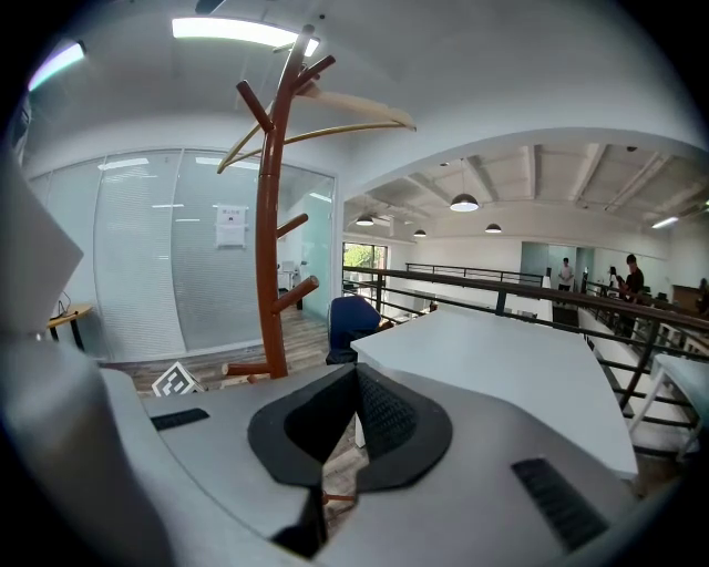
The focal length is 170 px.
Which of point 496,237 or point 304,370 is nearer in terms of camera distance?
point 304,370

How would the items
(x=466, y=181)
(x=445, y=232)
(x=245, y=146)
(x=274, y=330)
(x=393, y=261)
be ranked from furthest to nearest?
(x=393, y=261), (x=445, y=232), (x=466, y=181), (x=245, y=146), (x=274, y=330)

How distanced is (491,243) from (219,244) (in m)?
7.703

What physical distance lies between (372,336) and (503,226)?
699.4cm

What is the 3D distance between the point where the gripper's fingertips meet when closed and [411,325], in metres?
0.867

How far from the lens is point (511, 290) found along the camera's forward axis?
97.4 centimetres

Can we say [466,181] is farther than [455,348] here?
Yes

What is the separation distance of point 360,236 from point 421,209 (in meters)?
2.788

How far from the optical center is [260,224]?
218 millimetres

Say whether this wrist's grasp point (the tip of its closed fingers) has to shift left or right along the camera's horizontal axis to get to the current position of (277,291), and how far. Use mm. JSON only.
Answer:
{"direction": "left", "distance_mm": 117}

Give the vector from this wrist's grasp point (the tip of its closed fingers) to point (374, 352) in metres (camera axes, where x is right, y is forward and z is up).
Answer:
(0.076, 0.515, -0.225)

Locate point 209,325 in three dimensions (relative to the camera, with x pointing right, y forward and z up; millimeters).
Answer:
(-1748, 1574, -515)

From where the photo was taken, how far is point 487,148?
0.994 m

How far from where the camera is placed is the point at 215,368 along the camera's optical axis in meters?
1.358

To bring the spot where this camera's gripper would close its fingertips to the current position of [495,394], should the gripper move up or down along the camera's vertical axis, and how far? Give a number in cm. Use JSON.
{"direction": "down", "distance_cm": 27.8}

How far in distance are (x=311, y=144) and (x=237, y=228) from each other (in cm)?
156.9

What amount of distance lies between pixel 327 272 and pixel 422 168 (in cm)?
191.6

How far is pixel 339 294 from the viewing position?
8.588ft

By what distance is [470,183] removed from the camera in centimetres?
393.9

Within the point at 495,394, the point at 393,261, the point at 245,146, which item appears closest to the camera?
the point at 495,394

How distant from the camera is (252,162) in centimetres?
158.6

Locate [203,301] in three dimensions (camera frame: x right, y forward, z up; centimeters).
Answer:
(-175.6, 150.4, -23.0)

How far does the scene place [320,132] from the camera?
218mm

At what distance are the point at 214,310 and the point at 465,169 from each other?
228.27 inches

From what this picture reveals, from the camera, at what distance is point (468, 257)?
6040mm

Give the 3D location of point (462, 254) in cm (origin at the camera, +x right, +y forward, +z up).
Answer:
(433.3, 619.3, 113.5)
